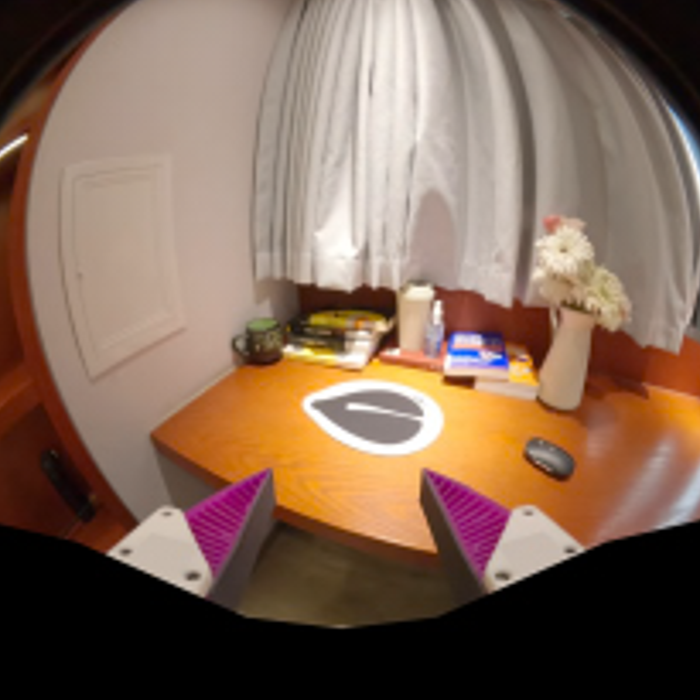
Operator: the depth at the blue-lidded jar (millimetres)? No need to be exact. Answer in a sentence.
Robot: I can't spot any blue-lidded jar.
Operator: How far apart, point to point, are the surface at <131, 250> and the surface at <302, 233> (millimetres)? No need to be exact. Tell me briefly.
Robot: Approximately 363 mm.
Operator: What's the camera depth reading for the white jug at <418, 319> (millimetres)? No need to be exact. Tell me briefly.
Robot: About 695 mm.
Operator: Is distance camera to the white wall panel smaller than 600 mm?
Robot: yes
